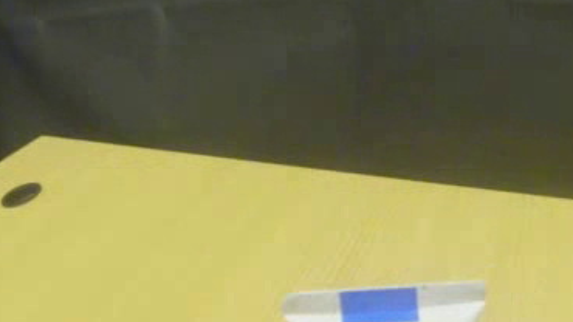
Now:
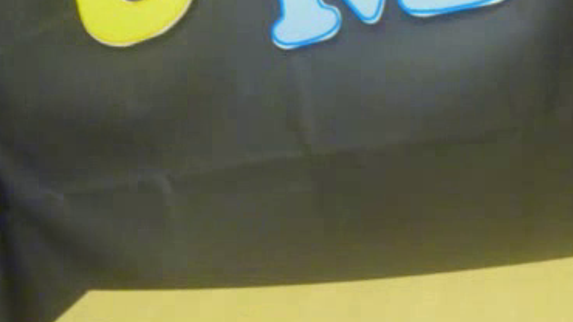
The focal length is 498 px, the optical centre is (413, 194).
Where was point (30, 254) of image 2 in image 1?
[2, 94]
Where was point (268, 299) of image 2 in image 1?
[250, 182]
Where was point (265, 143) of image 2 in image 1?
out of view
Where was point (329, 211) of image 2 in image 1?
[363, 78]
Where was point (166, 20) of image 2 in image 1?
out of view
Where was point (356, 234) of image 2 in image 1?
[392, 116]
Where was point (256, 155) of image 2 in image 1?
out of view
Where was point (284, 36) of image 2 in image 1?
out of view
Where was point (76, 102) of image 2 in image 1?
out of view
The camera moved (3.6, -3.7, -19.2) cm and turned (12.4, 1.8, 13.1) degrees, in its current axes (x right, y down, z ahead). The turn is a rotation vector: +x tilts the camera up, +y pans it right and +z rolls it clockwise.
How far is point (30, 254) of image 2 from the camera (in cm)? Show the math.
Match in image 1: (2, 94)
Lens distortion: too large to triangulate
Estimated depth ≈ 87.2 cm
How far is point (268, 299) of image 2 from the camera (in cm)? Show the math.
Match in image 1: (250, 182)
Lens distortion: too large to triangulate
Estimated depth ≈ 61.9 cm
